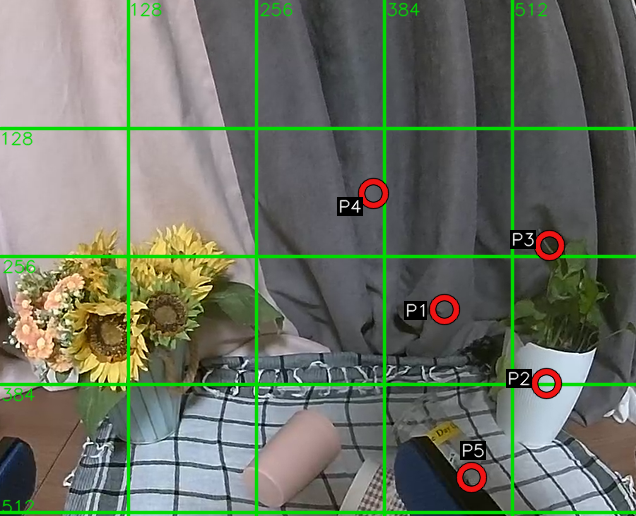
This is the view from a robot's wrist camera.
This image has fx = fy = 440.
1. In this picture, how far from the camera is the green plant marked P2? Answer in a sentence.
The estimated depth of the green plant marked P2 from the camera is 50.4 cm.
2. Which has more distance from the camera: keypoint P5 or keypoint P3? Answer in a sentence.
Ranking keypoint P3 and keypoint P5 by depth, the farther comes out as keypoint P3.
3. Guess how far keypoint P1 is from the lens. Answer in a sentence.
The distance between the lens and keypoint P1 is 62.9 cm.
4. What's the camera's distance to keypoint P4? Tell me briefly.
Keypoint P4 is at a depth of 59.9 cm.
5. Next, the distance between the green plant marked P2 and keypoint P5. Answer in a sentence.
The distance of the green plant marked P2 from keypoint P5 is about 15.6 cm.
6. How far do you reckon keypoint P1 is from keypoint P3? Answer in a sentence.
As the crow flies, keypoint P1 to keypoint P3 is 20.4 cm.
